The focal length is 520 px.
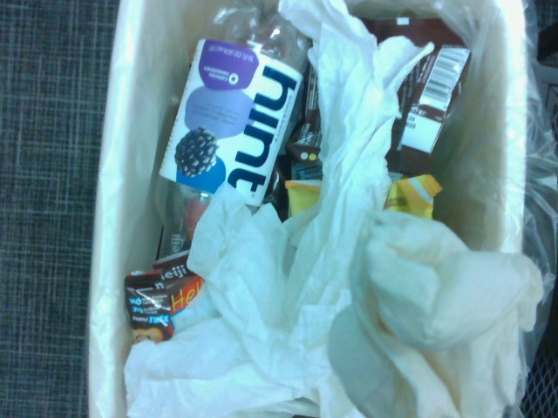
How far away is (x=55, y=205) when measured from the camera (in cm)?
67.3

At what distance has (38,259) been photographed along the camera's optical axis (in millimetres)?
673

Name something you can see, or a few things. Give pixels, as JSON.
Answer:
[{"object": "tissue", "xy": [436, 296]}]

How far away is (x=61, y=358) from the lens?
26.75 inches

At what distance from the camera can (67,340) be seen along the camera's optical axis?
0.679 meters

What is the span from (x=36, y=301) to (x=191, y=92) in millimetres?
478

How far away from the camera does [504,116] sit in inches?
11.55

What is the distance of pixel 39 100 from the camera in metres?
0.669

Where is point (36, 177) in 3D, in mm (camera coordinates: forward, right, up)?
(671, -318, 44)

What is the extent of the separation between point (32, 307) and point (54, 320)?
0.102 ft

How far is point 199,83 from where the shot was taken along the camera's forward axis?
12.63 inches

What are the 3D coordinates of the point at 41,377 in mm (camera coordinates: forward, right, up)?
(678, -315, -213)

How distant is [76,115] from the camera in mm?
673
